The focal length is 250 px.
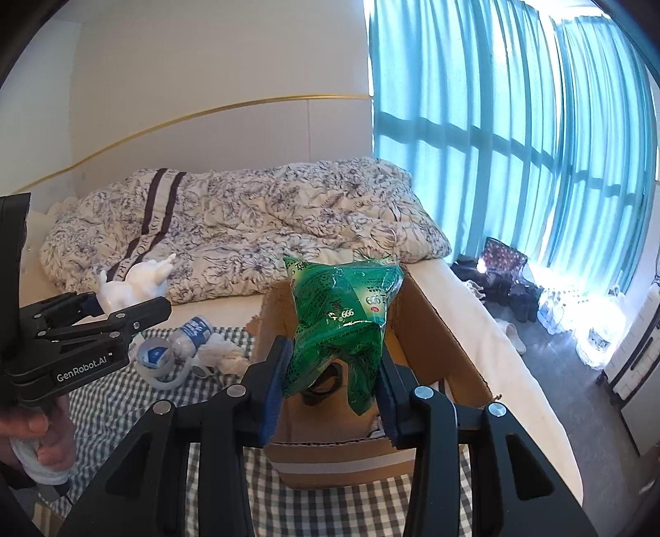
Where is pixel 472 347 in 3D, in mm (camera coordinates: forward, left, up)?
(411, -266, -131)

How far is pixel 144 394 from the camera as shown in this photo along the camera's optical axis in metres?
0.349

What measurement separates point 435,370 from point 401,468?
0.451 ft

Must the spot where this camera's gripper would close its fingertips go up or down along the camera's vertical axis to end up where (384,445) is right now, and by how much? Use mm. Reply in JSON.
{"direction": "down", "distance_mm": 99}

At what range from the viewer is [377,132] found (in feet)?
3.920

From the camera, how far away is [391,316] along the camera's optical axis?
1.450 feet

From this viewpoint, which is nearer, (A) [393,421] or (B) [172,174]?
(A) [393,421]

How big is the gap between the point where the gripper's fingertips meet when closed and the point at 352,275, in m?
0.048

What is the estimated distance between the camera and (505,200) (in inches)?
56.86

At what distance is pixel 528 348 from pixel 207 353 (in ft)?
4.926

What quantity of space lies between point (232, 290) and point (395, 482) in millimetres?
529

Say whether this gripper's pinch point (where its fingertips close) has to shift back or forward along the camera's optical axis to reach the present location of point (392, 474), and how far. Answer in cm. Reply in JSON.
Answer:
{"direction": "forward", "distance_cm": 7.8}

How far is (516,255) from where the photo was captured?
149.6 centimetres

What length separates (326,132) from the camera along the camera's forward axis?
3.660 ft

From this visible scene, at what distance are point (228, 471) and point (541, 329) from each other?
1.761 meters

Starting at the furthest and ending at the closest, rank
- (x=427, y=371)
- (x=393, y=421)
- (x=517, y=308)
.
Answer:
(x=517, y=308)
(x=427, y=371)
(x=393, y=421)

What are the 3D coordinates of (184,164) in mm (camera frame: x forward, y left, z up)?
(1096, 769, 598)

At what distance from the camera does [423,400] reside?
0.069m

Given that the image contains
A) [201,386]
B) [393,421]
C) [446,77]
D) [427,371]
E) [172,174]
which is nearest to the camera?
[393,421]

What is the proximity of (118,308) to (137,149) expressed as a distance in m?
1.486

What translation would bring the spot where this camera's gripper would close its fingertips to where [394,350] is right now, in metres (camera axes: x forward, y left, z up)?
(0.297, -0.114, -0.091)

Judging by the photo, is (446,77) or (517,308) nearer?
(446,77)

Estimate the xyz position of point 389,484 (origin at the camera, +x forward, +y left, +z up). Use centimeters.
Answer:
(23.5, -7.5, -25.9)

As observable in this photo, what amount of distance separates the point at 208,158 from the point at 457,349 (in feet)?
4.403

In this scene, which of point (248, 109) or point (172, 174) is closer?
point (172, 174)

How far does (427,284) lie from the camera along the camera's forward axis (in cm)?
59.4

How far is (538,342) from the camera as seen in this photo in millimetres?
1079
